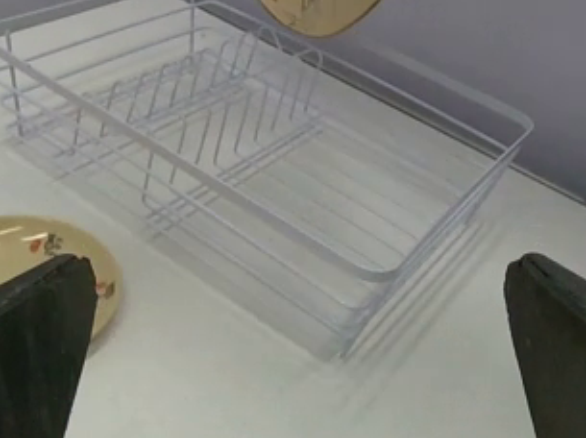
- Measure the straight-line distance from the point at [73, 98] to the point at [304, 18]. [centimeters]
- 22.5 centimeters
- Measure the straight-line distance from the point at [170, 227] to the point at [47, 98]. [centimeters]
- 22.2 centimeters
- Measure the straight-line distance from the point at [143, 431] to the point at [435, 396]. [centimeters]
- 21.2 centimeters
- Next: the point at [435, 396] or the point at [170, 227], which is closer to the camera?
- the point at [435, 396]
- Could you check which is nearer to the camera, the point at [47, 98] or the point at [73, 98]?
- the point at [73, 98]
